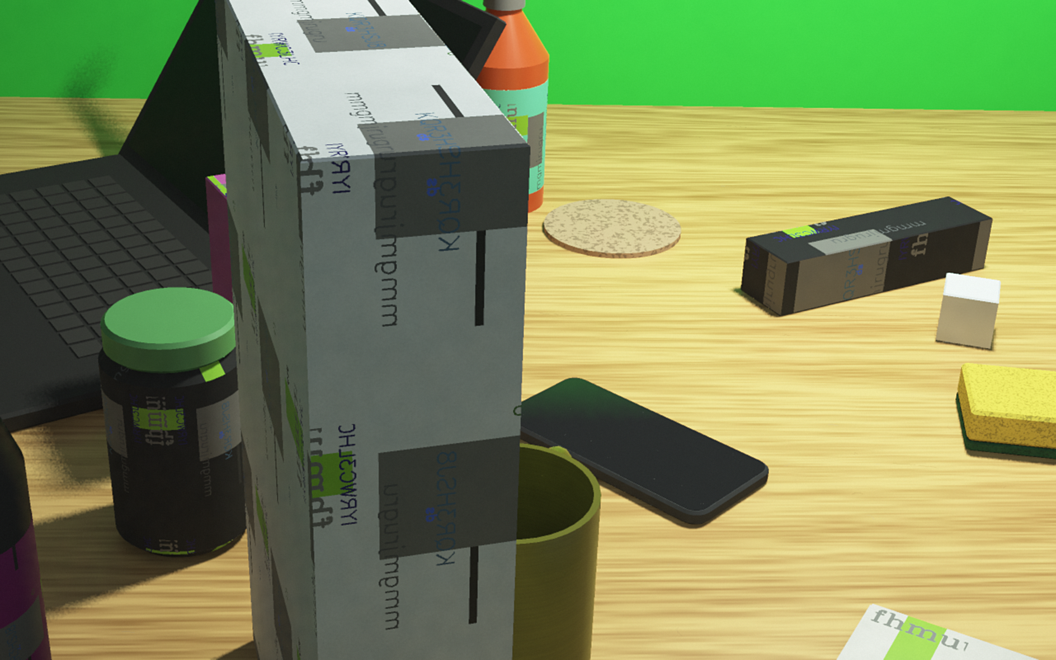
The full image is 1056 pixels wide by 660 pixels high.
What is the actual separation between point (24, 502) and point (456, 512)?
0.190 meters

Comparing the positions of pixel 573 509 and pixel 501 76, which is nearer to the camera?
pixel 573 509

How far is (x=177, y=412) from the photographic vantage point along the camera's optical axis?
2.276 ft

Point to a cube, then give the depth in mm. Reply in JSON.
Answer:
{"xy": [968, 310], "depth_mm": 951}

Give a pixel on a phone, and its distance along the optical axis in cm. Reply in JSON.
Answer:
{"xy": [641, 450], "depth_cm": 82.1}

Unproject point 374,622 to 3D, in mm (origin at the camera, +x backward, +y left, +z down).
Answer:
(-455, 45, 86)

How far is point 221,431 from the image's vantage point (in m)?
0.710

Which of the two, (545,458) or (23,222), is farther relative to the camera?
(23,222)

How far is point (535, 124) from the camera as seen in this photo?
110.0cm

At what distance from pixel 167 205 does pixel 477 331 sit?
2.346 feet

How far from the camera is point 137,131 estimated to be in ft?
3.821

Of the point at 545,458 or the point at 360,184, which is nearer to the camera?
the point at 360,184

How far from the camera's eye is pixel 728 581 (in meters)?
0.734

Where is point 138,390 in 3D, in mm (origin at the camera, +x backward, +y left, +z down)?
(-689, 174, 27)

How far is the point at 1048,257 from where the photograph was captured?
1088 millimetres

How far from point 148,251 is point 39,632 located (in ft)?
1.569

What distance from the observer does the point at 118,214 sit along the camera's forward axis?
3.508 ft

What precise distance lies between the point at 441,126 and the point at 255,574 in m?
0.290

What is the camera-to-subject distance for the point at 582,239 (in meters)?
1.079
